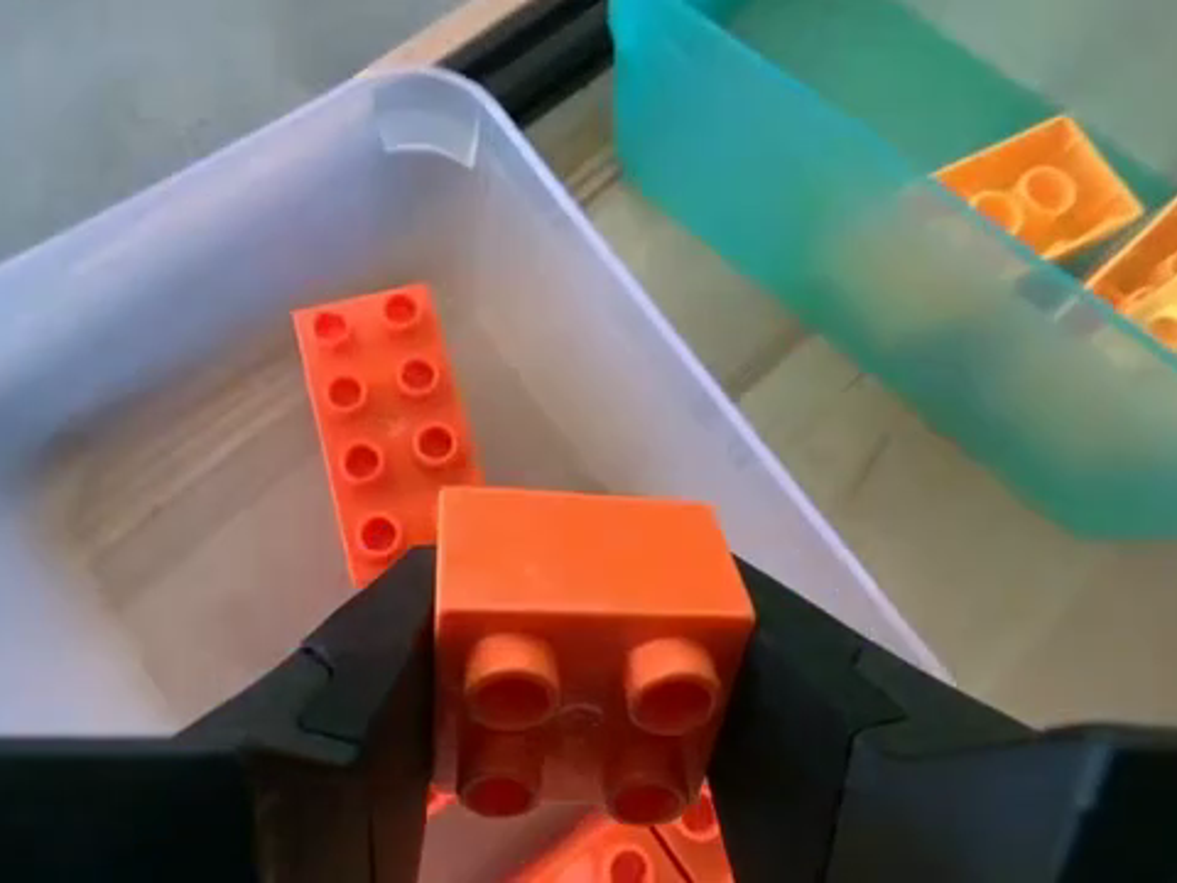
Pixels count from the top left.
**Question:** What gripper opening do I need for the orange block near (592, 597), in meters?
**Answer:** About 0.03m

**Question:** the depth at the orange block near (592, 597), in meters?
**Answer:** About 0.08m

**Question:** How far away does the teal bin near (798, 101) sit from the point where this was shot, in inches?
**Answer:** About 6in

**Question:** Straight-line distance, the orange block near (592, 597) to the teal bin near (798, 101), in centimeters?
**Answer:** About 12cm

